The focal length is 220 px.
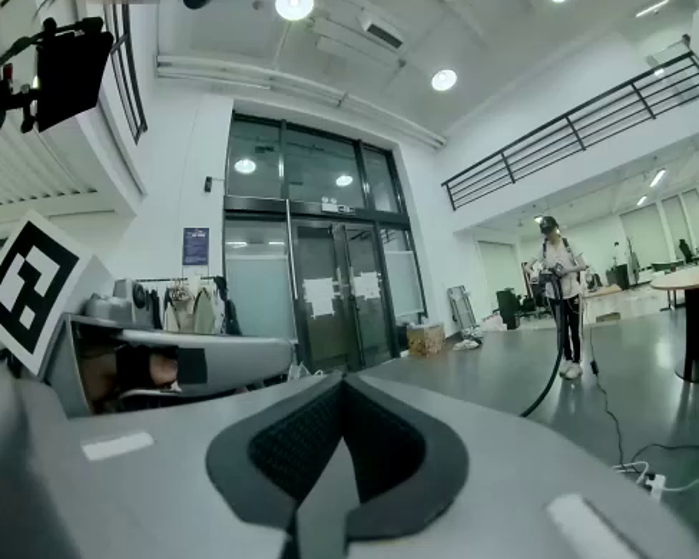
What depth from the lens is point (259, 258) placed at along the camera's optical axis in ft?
9.939

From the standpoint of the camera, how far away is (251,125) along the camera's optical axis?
3.253 metres

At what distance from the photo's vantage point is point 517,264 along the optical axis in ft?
24.793

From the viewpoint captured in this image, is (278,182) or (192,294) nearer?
(192,294)

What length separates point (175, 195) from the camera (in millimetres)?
2182

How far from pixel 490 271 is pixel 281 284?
607.2 cm

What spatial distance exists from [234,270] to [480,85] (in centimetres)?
642.4

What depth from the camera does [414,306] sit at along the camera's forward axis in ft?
14.294

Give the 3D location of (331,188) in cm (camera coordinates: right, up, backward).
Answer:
(-35.3, 177.3, -396.9)

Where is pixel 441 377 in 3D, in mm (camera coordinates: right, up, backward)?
(1187, -1283, -2550)

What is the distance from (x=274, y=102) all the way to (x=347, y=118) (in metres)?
1.598

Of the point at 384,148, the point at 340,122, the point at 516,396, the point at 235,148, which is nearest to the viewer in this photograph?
the point at 516,396

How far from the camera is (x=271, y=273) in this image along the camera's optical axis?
121.44 inches

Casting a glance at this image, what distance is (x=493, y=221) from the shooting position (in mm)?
4496

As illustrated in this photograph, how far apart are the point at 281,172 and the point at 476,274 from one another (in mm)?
5220

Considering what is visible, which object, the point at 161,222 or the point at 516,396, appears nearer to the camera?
the point at 516,396

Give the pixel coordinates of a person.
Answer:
(556,297)

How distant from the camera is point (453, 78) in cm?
306.8
